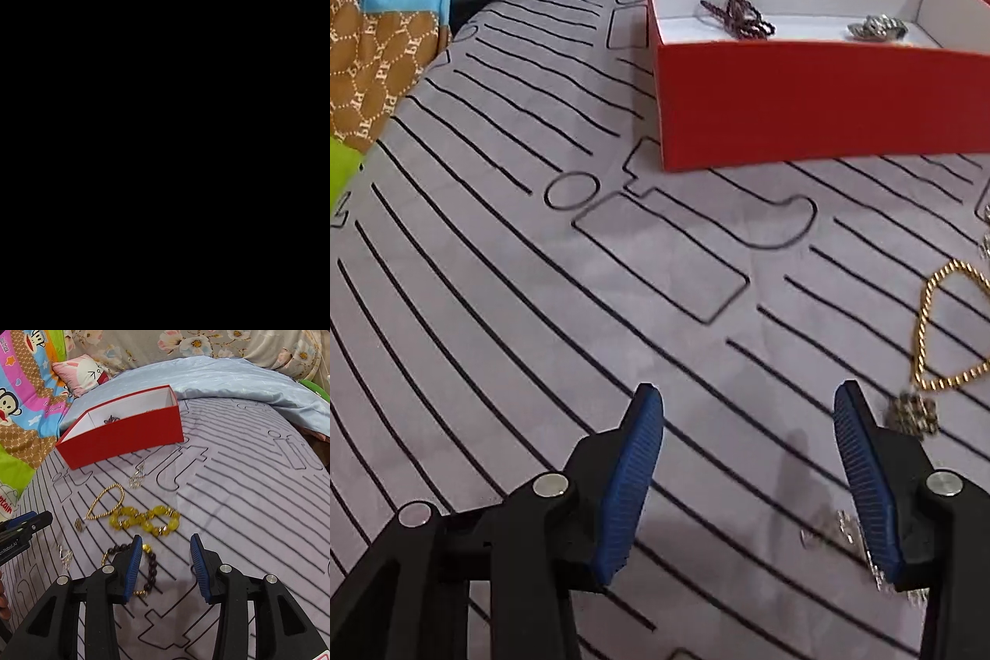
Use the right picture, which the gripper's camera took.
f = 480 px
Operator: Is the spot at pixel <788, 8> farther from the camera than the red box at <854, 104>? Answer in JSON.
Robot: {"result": true}
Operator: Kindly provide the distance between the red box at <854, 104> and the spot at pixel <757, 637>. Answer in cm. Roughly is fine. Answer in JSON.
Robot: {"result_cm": 21}
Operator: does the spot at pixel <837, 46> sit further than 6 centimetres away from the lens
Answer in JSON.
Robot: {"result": true}
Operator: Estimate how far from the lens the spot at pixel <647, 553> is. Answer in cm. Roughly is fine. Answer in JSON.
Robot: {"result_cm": 14}
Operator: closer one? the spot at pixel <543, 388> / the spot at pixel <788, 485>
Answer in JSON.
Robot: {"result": "spot at pixel <788, 485>"}
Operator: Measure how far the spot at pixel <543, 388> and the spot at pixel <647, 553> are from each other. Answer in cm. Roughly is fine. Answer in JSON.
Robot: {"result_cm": 7}
